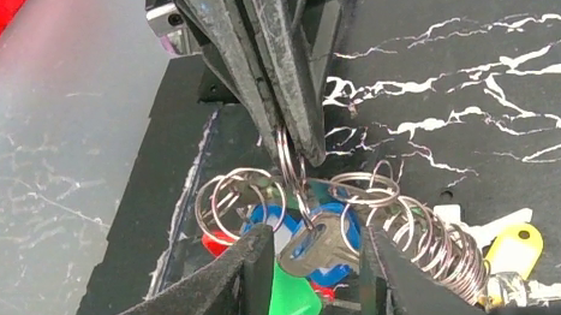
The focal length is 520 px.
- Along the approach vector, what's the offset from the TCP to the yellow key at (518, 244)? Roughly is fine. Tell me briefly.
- Estimated 0.06 metres.
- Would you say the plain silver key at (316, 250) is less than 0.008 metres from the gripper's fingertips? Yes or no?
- No.
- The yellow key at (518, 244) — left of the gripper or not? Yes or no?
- No.
